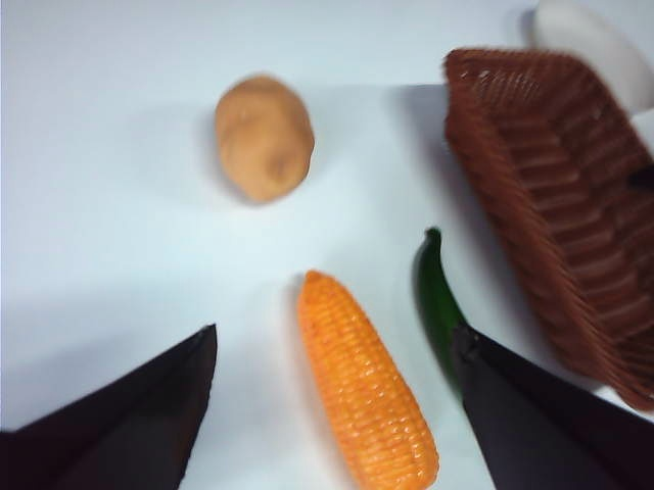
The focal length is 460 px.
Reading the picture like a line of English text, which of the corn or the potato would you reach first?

The potato

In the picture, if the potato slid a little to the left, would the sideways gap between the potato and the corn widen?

Yes

